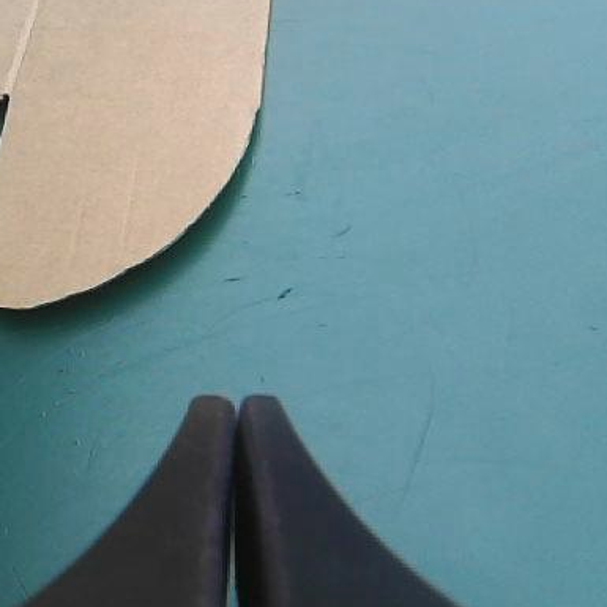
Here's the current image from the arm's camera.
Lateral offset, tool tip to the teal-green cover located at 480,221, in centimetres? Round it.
Estimate: 8 cm right.
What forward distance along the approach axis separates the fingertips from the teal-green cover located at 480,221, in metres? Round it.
Approx. 0.15 m.
